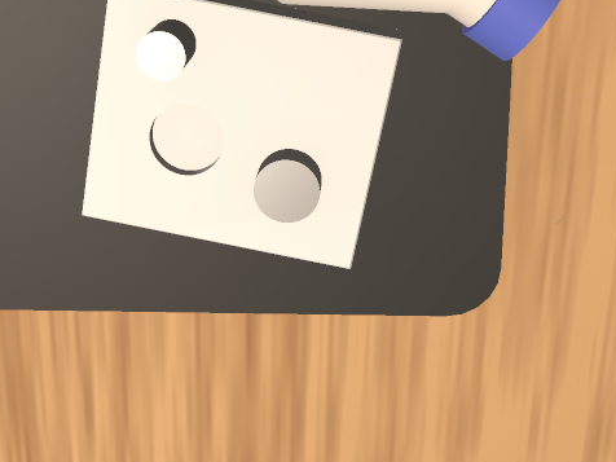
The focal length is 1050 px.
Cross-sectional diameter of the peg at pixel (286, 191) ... 19 millimetres
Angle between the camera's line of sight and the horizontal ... 68 deg
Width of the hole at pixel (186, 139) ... 22 millimetres
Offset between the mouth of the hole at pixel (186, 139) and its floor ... 5 millimetres
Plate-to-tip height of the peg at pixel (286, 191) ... 11 millimetres
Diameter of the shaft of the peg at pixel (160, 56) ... 14 millimetres
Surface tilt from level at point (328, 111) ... 0 deg
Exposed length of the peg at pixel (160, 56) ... 18 millimetres
